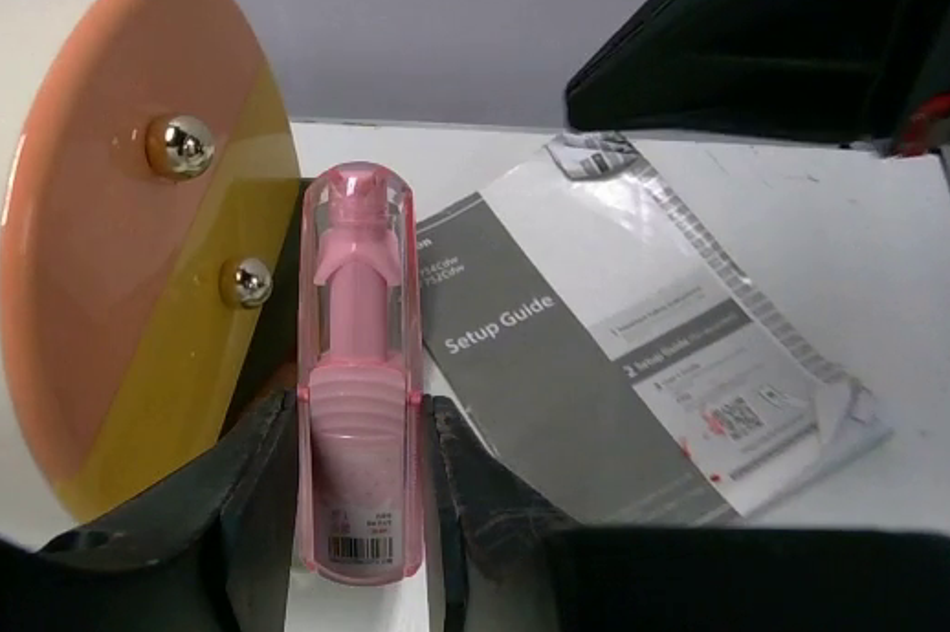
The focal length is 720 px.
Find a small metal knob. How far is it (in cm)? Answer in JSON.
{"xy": [178, 141], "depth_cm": 23.7}
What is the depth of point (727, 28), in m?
0.185
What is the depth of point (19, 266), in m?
0.186
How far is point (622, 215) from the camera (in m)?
0.449
